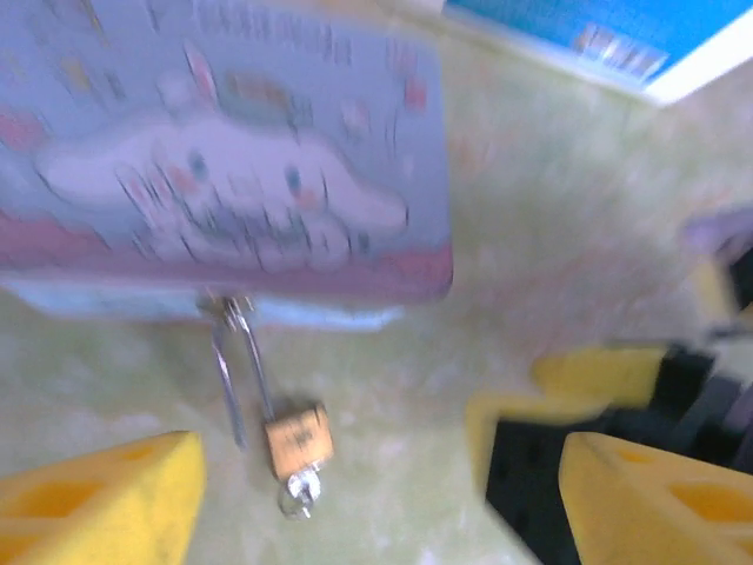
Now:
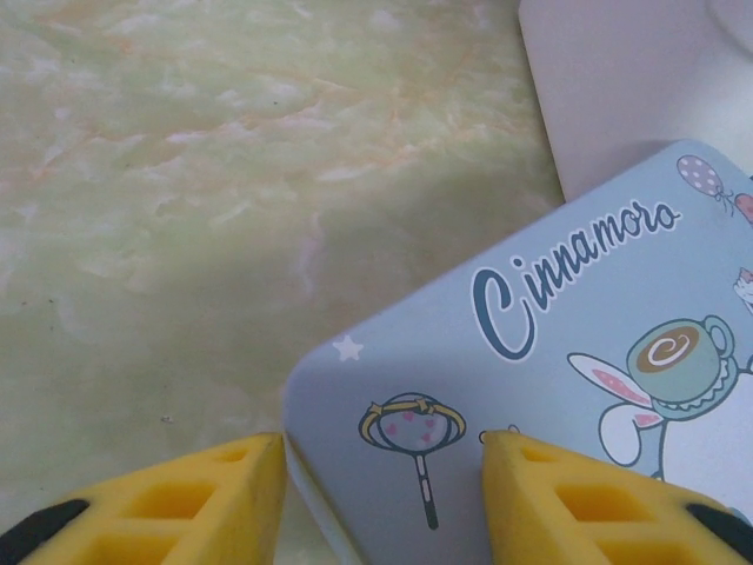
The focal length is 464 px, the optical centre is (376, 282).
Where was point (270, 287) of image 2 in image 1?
out of view
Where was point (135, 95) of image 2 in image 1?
out of view
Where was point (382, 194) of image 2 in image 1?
out of view
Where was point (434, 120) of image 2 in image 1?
out of view
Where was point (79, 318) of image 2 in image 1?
out of view
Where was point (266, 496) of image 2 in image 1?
on the gripper
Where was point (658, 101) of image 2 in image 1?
out of view
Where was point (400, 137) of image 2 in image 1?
out of view
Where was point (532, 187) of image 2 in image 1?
out of view
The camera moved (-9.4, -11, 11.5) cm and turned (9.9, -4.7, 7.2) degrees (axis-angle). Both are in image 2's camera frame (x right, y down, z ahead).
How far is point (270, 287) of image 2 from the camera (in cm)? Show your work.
In image 1: out of view, so can't triangulate
Depth ≈ 18.4 cm
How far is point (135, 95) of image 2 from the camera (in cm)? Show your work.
In image 1: out of view, so can't triangulate
Depth ≈ 21.4 cm
